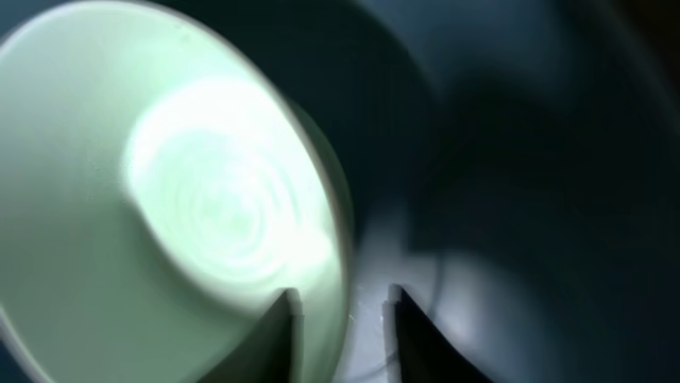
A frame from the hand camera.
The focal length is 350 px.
> Can you tell how far the spot at 349,135 is from the camera (cm)? No need to be exact. Number only.
11
> What is the distance between the camera and the spot at 361,194 (cm)? No need to be exact. Number only.
12
> Judging from the image, how far is the spot at 624,25 from the spot at 477,94 (cm)? No need to be exact. Number only.
4
> ok so the spot at 582,197 and the spot at 122,187, which one is further away from the camera in this shot
spot at 122,187
> What's the distance from my viewpoint to the spot at 477,94 (cm)? No need to be exact. Number only.
10
